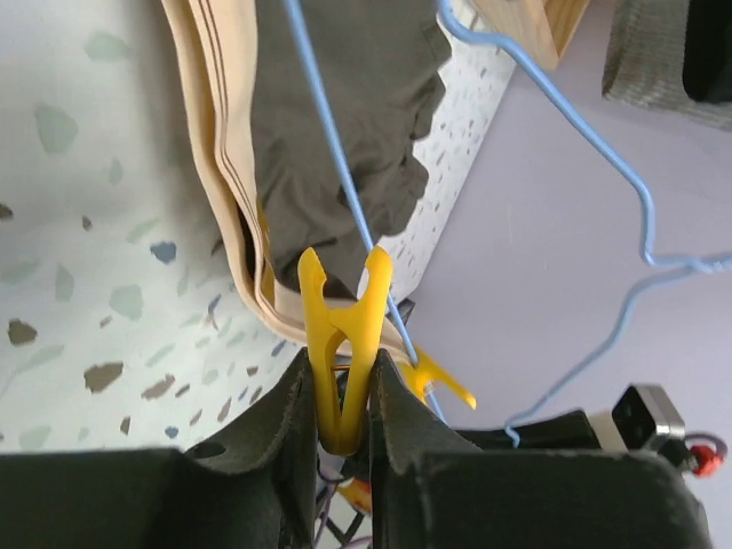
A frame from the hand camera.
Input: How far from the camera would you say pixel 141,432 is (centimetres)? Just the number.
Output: 23.0
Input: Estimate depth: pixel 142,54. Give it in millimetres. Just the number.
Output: 134
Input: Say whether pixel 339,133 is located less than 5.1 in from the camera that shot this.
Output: Nope.
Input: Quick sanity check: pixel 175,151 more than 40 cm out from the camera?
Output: Nope.
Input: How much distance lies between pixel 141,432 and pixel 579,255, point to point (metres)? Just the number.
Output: 0.623
